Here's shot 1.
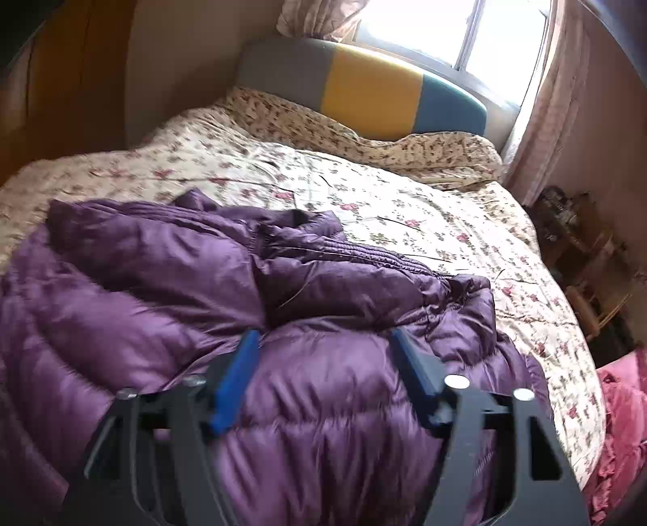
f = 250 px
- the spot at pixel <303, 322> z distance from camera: 15.9 cm.
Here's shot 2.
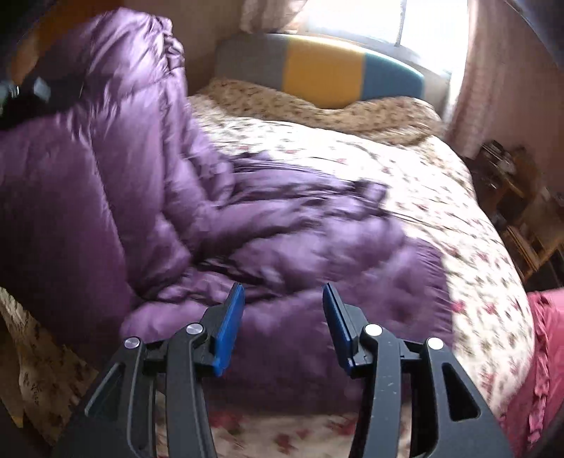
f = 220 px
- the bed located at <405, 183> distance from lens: 37.8 cm.
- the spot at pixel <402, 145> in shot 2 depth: 85.5 cm.
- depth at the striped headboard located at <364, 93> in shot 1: 76.1 cm.
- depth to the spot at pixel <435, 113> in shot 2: 78.9 cm.
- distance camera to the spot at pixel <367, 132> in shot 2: 90.7 cm.
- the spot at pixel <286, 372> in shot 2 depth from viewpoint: 11.7 cm.
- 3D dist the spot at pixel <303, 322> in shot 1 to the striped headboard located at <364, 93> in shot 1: 94.8 cm.
